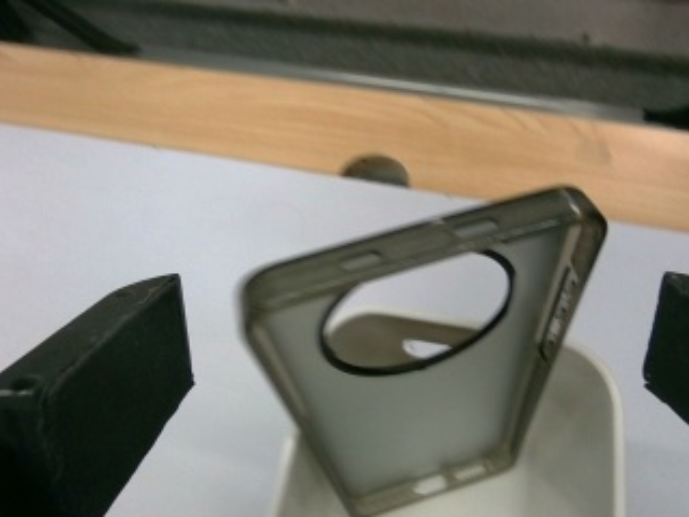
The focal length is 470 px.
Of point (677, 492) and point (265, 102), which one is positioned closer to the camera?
point (677, 492)

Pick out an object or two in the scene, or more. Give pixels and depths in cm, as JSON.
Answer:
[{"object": "tray", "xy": [584, 429], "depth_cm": 15.2}]

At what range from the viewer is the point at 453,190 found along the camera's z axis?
314mm

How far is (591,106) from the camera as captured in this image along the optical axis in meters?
1.188

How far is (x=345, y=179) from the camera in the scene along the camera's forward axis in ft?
0.979

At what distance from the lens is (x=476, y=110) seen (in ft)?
1.122

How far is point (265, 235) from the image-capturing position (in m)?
0.286

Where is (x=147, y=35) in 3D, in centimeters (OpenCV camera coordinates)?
(-58.6, -66.7, 142.9)

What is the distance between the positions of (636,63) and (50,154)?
57.38 inches

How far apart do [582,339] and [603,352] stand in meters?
0.012

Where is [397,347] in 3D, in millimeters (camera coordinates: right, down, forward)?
(20, 34, 176)

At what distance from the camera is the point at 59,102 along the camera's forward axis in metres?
0.384

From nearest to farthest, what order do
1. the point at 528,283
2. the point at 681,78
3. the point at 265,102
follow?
the point at 528,283 < the point at 265,102 < the point at 681,78

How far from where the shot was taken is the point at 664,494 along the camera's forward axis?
20.1cm

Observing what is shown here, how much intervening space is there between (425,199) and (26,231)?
0.251 meters

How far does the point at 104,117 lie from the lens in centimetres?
37.4

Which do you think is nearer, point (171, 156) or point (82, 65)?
point (171, 156)

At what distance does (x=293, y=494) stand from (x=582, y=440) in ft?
0.319
